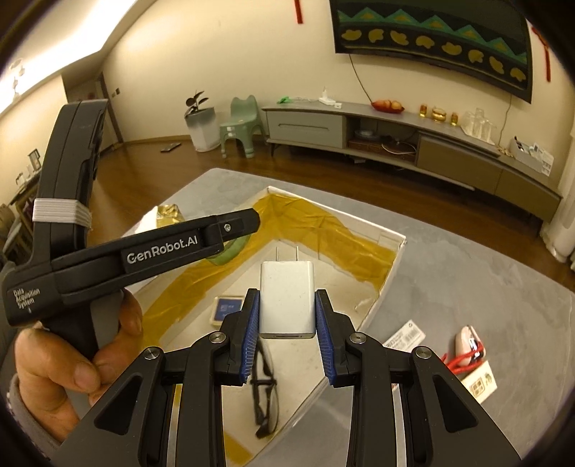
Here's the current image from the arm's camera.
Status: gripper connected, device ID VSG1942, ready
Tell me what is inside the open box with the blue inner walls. The inner walls are yellow and white, not blue; it holds a small box and a black item.
Looking at the white plug charger at pixel 287,301, how wide is it? No need to be exact. Say it as you would aloud. twenty-nine millimetres
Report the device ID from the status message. VSG1942
How long is the white plug charger at pixel 287,301 physically? No need to be exact. Say it as you would aloud. forty-three millimetres
what is distance of the TV cabinet at pixel 395,132 to the camera
No need to be exact. Say it as you would aloud. one thousand three hundred forty-seven millimetres
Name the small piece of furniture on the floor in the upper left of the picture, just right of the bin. A small chair
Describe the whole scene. A black hand-held gripper holds a white block-shaped item above an open box on a grey table, with a few small white and red items to the right. Behind the table is a room with a brown floor, a long low cabinet, and a small green chair beside a bin.
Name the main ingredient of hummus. Chickpeas
